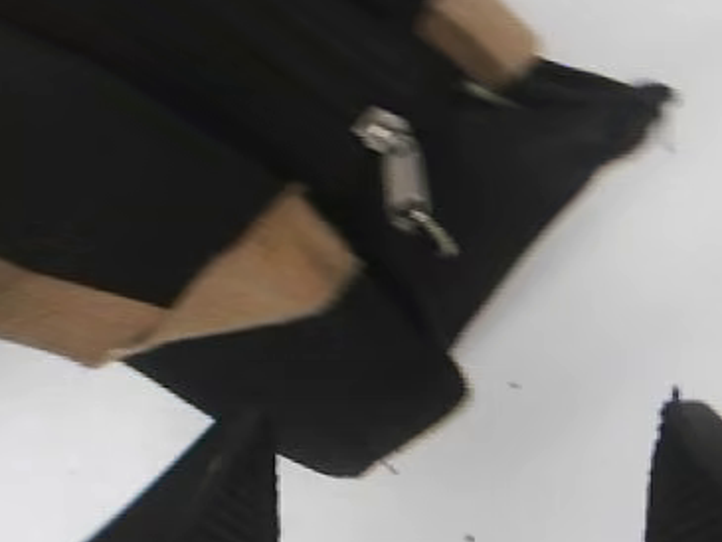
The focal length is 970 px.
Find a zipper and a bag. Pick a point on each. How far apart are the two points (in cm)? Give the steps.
Zipper: at (384, 133), depth ≈ 34.2 cm
Bag: at (186, 143), depth ≈ 31.2 cm
Difference across the image ≈ 6.1 cm
Depth difference = 34.2 − 31.2 = 3.0 cm
Total distance = √(difference across the image² + depth difference²) = √(6.1² + 3.0²) = 6.8 cm
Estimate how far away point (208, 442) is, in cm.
10.7
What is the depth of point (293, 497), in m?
0.38
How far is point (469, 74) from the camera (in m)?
0.36
